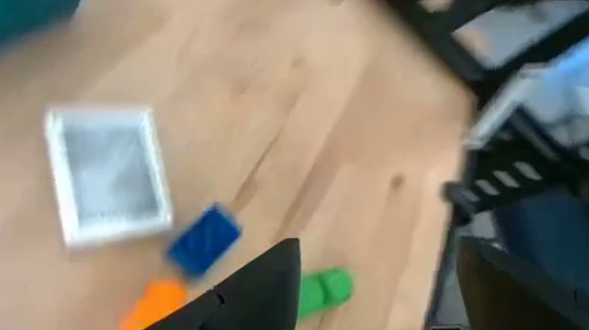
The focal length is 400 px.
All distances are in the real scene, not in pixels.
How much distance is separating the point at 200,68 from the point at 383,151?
0.218 meters

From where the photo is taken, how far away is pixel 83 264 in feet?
0.908

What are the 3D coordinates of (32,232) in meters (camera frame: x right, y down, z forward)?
(-0.164, 0.043, 0.271)

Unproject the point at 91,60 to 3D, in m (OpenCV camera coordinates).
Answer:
(-0.158, -0.082, 0.337)

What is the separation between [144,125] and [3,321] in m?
0.151

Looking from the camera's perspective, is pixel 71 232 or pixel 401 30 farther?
pixel 401 30

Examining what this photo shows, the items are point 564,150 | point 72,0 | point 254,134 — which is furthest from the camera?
point 564,150

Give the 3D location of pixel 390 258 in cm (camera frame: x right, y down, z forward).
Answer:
(10.1, 9.8, 40.8)

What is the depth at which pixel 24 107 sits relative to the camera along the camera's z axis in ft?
0.982

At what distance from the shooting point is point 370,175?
1.446 ft

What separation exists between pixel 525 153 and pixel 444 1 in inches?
11.27

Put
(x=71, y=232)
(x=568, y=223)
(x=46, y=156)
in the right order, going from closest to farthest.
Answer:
1. (x=71, y=232)
2. (x=46, y=156)
3. (x=568, y=223)

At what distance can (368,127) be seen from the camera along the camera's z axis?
46.9 cm

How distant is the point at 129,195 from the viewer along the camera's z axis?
293 millimetres

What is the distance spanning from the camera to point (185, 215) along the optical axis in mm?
323

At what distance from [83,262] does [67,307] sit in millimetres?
29

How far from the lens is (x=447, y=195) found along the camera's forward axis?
488 mm

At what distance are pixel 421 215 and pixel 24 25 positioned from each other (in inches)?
15.74

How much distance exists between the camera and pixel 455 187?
1.630ft

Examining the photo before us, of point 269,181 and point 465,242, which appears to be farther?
point 269,181

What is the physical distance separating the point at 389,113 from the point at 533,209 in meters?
0.917

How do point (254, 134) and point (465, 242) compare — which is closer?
point (465, 242)

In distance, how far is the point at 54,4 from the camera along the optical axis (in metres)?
0.311
